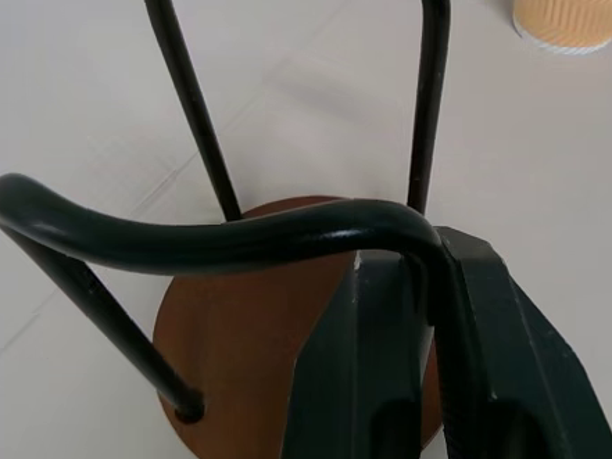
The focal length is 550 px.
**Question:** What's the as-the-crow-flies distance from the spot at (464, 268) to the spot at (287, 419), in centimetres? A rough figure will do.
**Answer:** 3 cm

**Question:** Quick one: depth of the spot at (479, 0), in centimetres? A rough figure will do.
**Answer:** 29 cm

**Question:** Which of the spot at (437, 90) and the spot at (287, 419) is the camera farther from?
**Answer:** The spot at (437, 90)

